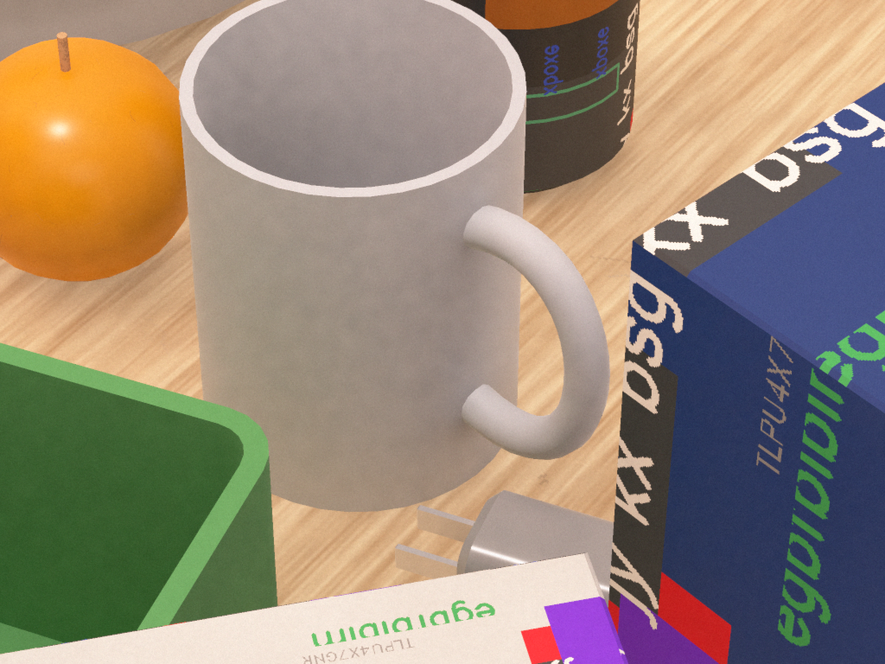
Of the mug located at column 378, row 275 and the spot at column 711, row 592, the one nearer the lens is the spot at column 711, row 592.
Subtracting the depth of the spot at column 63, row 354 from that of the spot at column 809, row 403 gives -268 mm.
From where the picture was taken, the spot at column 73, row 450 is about 556 mm away.
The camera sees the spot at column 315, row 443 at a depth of 621 mm.
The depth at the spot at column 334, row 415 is 614 mm.
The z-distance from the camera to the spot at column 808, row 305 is 408 mm.
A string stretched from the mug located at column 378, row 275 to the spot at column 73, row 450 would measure 77 mm.
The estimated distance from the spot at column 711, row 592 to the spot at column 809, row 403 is 56 mm.
